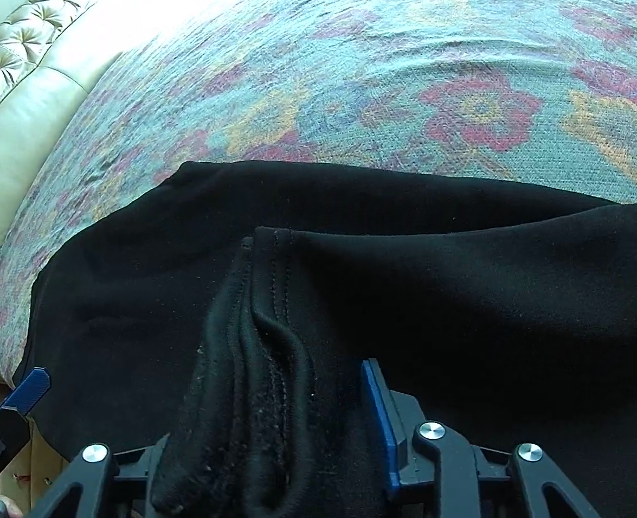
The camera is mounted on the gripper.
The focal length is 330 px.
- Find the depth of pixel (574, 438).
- 0.081m
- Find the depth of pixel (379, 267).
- 0.113m
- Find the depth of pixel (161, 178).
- 0.291m
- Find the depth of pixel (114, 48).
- 0.902m
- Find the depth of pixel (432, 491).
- 0.058m
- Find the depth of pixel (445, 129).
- 0.175m
